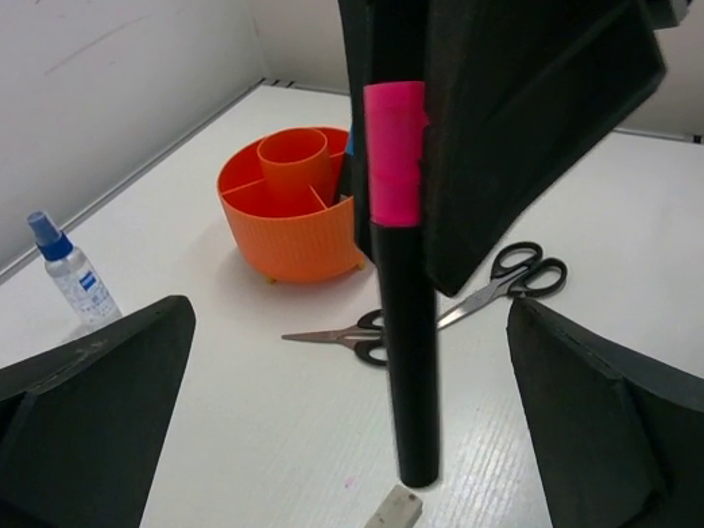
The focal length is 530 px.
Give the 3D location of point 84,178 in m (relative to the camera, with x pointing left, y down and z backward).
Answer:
(0.345, -0.110, -0.683)

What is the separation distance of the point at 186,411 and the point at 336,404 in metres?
0.118

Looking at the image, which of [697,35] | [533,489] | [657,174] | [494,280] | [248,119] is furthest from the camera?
[248,119]

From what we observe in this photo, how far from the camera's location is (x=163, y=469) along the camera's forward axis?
384 millimetres

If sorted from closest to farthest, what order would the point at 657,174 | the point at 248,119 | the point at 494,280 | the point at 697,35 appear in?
the point at 494,280 → the point at 657,174 → the point at 697,35 → the point at 248,119

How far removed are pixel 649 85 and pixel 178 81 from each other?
764 mm

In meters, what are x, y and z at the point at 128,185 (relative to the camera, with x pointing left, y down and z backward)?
(0.290, -0.102, -0.688)

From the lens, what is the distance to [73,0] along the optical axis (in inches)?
24.37

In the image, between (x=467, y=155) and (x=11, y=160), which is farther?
(x=11, y=160)

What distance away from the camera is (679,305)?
429mm

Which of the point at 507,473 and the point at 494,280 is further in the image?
the point at 494,280

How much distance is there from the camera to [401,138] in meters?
0.117

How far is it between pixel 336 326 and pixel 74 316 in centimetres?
25.7

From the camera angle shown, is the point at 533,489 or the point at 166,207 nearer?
the point at 533,489

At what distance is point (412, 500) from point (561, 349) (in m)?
0.263

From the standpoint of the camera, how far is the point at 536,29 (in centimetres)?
11.4

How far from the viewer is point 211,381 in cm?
43.5

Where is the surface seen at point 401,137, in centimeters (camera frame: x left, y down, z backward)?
(-1.1, -2.8, -11.7)

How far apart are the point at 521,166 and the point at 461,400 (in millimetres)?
301

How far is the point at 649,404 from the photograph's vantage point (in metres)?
0.075

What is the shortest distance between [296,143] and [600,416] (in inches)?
16.97

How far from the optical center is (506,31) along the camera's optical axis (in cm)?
11.0

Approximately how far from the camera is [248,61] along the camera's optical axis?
88.9cm
